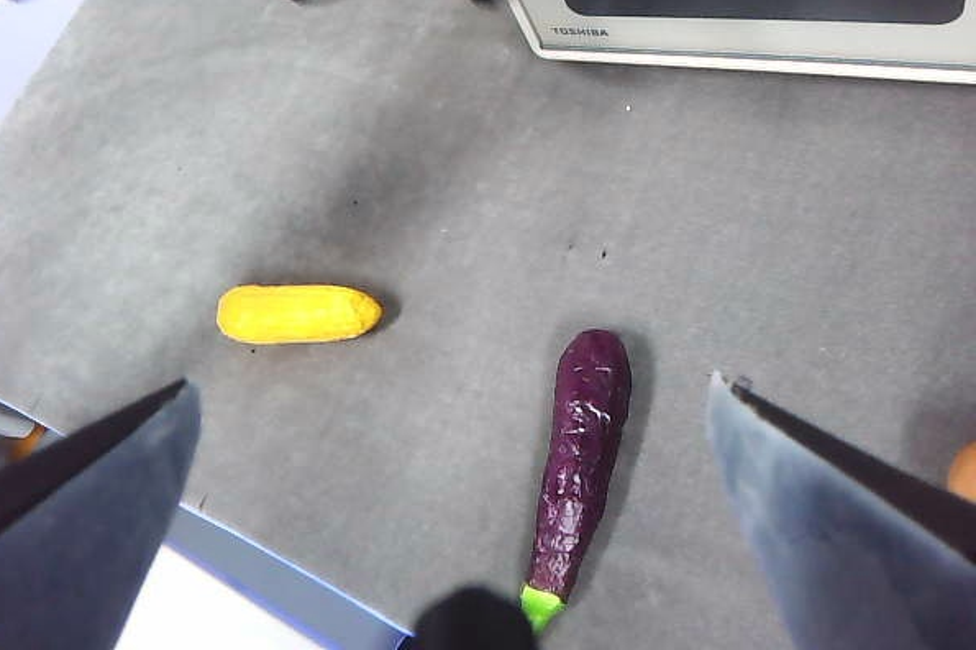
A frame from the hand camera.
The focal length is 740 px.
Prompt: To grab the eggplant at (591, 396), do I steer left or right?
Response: Right.

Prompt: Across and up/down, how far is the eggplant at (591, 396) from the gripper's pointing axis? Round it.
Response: 7cm to the right, 14cm down.

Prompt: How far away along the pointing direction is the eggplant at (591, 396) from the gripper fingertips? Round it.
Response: ~23cm.

